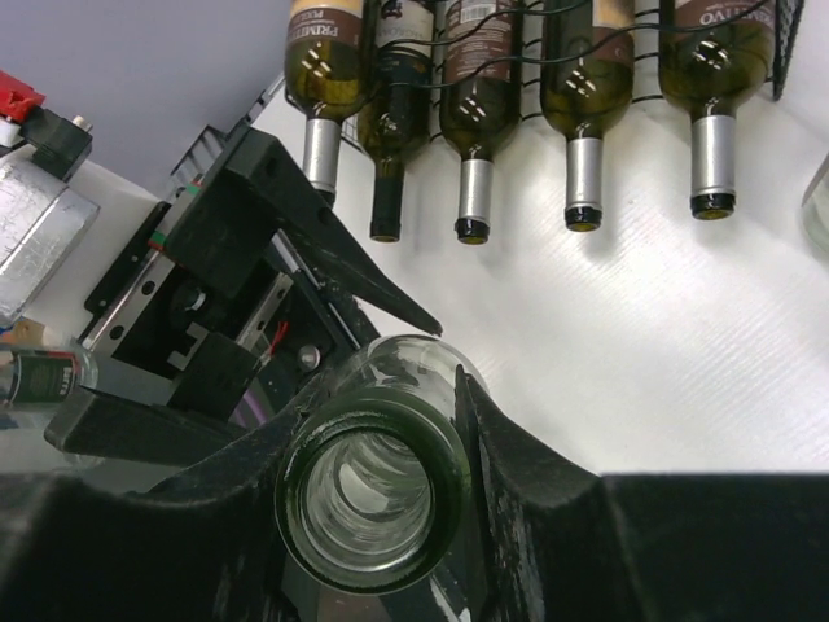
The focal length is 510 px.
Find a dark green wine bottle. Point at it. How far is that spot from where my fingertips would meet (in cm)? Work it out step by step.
Where the fingertips would meet: at (397, 381), depth ≈ 14.9 cm
Dark green wine bottle: at (329, 51), depth ≈ 38.9 cm
Ahead = object depth − fingertip depth = 38.9 − 14.9 = 24.0 cm
Right of the fingertips ≈ -6.2 cm
Down from the fingertips ≈ -22.2 cm
Distance = √(ahead² + right² + down²) = √(24.0² + (-6.2)² + (-22.2)²) = 33.3 cm
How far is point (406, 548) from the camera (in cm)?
9.4
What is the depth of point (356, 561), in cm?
9.4
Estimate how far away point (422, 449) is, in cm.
9.5
